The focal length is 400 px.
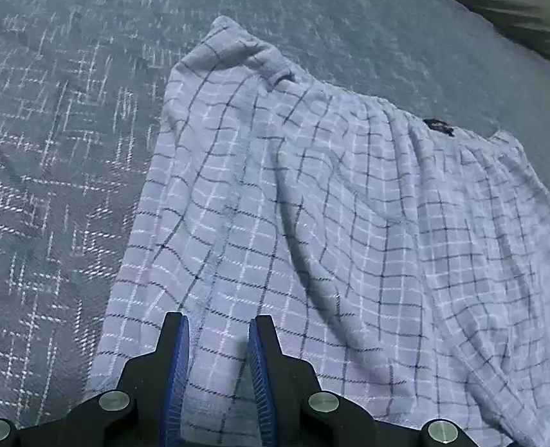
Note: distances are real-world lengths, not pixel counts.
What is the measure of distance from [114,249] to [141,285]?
0.059 ft

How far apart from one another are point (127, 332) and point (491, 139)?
1.172 feet

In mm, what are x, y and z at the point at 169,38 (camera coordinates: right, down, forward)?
(-63, -116, 222)

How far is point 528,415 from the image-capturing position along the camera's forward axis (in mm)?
164

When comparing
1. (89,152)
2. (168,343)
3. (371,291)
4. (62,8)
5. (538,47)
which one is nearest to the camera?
(168,343)

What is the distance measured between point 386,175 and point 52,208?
0.18 meters

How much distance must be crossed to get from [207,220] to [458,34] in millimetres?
668

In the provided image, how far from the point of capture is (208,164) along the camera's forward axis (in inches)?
6.68

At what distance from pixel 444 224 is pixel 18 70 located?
24.6 centimetres

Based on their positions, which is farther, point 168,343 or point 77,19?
point 77,19

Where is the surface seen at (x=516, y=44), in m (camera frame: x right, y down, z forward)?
(0.642, -0.449, 0.813)

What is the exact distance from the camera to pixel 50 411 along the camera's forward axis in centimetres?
10.0

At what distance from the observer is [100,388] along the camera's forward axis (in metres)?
0.11

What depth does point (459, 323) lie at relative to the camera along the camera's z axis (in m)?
0.19

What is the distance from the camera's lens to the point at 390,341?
0.17 meters

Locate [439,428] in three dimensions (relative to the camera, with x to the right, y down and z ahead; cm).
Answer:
(3.5, 4.1, 6.9)

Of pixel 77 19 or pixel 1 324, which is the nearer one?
pixel 1 324

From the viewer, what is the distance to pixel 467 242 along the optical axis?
21.8cm

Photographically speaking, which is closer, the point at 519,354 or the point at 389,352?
the point at 389,352

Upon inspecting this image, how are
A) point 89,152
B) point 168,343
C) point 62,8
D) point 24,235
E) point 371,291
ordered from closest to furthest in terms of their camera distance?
point 168,343 → point 24,235 → point 89,152 → point 371,291 → point 62,8

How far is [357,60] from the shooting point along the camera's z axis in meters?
0.32

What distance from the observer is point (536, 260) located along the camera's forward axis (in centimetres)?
25.6
